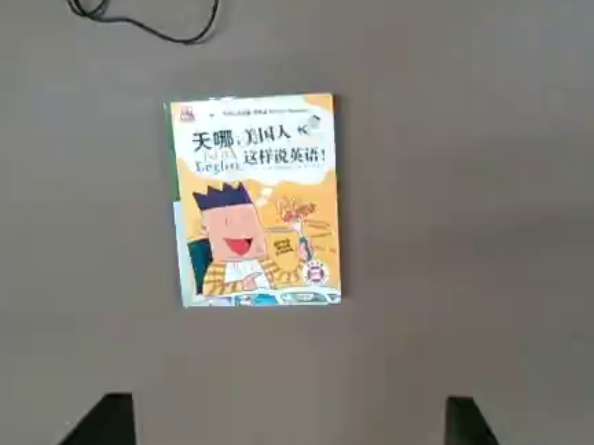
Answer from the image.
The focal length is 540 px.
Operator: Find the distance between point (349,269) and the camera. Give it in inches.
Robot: 25.1
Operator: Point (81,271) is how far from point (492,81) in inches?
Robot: 20.9
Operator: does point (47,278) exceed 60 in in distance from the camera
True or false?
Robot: False.
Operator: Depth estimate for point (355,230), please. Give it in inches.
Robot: 24.7
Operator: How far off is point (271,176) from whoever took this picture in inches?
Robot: 23.4
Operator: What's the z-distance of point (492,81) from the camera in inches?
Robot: 22.9
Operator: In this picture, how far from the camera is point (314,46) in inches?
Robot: 23.2
